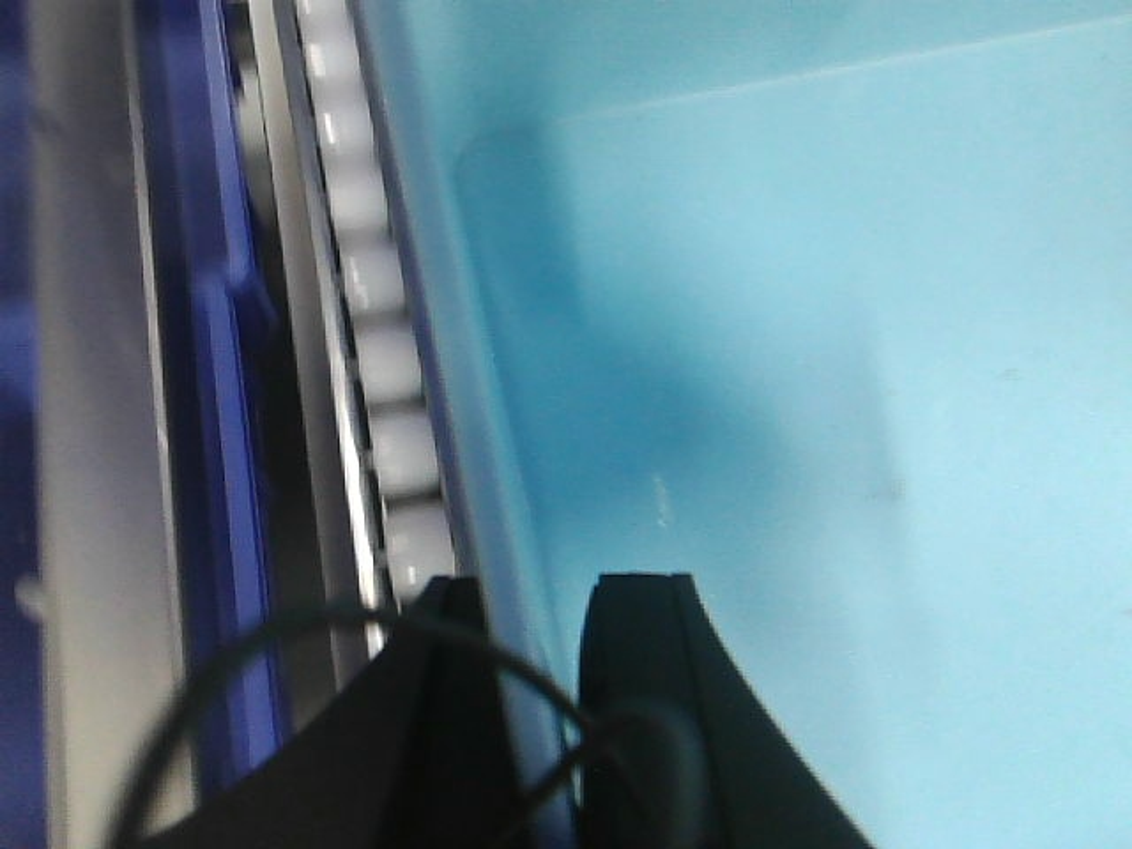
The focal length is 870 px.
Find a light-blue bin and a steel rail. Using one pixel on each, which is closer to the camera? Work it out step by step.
Light-blue bin: pixel (796, 354), depth ≈ 21.0 cm
Steel rail: pixel (98, 444), depth ≈ 24.1 cm
Depths: 21.0 < 24.1
Answer: light-blue bin
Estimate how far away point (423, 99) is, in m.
0.214
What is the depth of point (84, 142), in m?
0.275
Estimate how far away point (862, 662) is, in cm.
20.2
